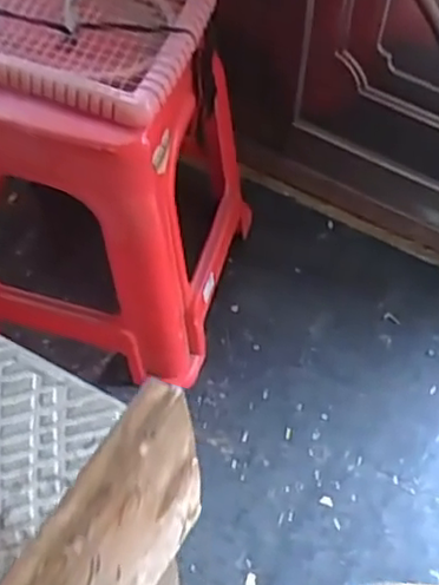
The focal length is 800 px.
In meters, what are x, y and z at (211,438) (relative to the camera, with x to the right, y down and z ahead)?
(-0.011, 0.216, 1.174)

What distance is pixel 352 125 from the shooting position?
126.2 cm

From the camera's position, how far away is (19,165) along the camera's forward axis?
92.4 cm

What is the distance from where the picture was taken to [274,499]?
3.686ft

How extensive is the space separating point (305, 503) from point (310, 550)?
0.066 meters

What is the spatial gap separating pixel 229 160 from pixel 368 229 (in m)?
0.283

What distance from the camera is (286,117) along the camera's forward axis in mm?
1409

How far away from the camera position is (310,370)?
122.2 centimetres

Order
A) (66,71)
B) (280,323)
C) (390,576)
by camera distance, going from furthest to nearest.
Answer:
1. (280,323)
2. (390,576)
3. (66,71)

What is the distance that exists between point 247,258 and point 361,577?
1.747 feet

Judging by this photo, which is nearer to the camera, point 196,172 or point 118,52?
point 118,52

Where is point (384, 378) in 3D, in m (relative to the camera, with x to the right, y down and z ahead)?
(0.252, 0.131, 1.218)

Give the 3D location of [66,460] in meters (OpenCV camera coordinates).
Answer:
(-0.075, 0.083, 0.390)

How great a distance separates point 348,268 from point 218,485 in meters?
0.420

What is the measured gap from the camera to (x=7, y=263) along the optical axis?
4.233ft

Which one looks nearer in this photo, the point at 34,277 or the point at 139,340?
the point at 139,340

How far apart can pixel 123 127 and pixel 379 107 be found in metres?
0.479

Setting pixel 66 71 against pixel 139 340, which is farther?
pixel 139 340

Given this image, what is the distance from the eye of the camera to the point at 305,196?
53.83 inches

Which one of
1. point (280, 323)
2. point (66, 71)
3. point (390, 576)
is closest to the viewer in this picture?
point (66, 71)

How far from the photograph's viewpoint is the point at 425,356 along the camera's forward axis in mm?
1248

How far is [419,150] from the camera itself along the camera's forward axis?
124.1cm

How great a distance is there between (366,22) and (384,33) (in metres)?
0.029
